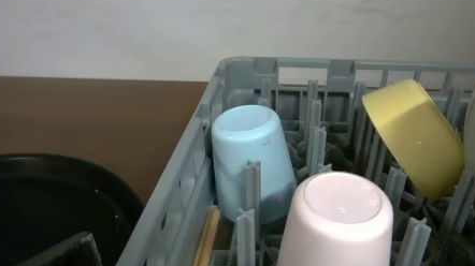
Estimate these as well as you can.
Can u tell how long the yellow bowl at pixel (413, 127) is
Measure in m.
0.098 meters

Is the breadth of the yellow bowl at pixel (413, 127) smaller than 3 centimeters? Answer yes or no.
no

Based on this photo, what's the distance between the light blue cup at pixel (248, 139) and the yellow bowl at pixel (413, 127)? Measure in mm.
132 millimeters

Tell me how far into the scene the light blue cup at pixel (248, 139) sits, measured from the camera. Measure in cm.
26.7 centimeters

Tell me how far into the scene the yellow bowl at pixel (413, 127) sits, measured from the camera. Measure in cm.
27.8 centimeters

